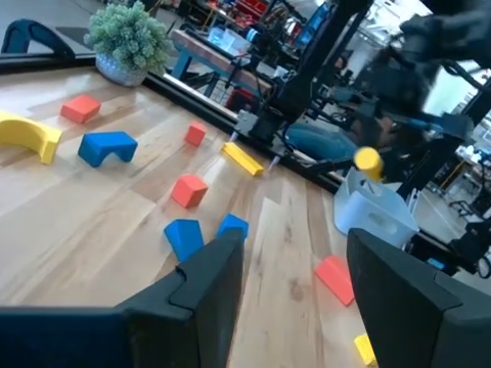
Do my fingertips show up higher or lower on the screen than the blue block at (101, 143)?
lower
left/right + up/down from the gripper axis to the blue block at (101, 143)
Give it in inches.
8.2 to the left, 1.1 down
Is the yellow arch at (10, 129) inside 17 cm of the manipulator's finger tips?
no
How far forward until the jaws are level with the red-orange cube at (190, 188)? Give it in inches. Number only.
11.5
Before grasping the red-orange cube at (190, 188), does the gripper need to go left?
yes
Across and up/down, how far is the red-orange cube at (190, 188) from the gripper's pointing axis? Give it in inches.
4.4 to the left, 3.5 down
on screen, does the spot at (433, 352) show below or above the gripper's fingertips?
below
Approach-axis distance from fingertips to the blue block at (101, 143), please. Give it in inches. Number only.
11.1
